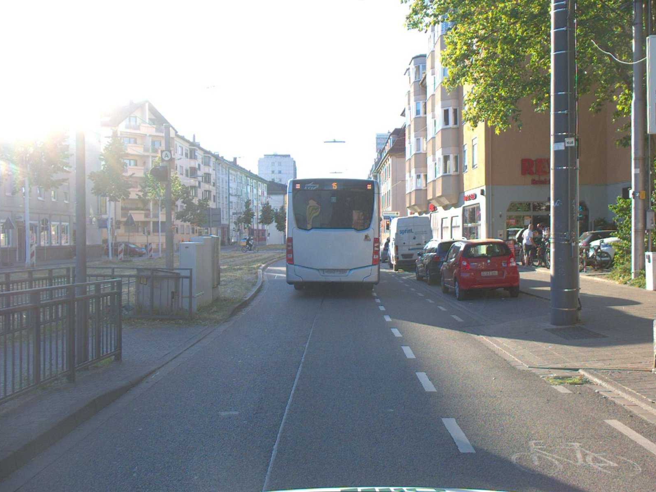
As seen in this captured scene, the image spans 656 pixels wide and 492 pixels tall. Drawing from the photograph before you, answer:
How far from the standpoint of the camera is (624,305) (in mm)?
12939

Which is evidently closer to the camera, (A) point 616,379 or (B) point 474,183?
(A) point 616,379

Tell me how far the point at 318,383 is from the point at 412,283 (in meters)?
16.9

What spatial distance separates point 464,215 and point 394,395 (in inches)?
1357

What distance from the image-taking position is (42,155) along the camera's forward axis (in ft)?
94.0

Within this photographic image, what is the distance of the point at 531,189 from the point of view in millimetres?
34079

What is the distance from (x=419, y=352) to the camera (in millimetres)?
9093

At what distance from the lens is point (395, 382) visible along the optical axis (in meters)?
7.18

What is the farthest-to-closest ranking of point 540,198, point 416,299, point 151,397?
point 540,198 → point 416,299 → point 151,397

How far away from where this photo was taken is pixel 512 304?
48.8ft

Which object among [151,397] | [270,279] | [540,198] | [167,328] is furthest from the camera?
[540,198]

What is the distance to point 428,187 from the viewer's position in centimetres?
4642

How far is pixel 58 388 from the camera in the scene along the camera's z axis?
6.49 metres

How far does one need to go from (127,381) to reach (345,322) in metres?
6.03

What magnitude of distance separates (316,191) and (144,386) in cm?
1073

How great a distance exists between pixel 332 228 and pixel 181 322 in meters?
6.33

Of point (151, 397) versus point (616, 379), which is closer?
point (151, 397)

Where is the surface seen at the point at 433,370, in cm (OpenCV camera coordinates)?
(126, 140, 782)

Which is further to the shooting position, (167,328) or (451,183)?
(451,183)

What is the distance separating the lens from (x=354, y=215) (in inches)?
681

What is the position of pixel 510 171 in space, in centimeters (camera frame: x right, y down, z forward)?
(949, -371, 3409)

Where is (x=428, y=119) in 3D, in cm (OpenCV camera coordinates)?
(705, -850, 4626)

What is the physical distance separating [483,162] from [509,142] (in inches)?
65.3
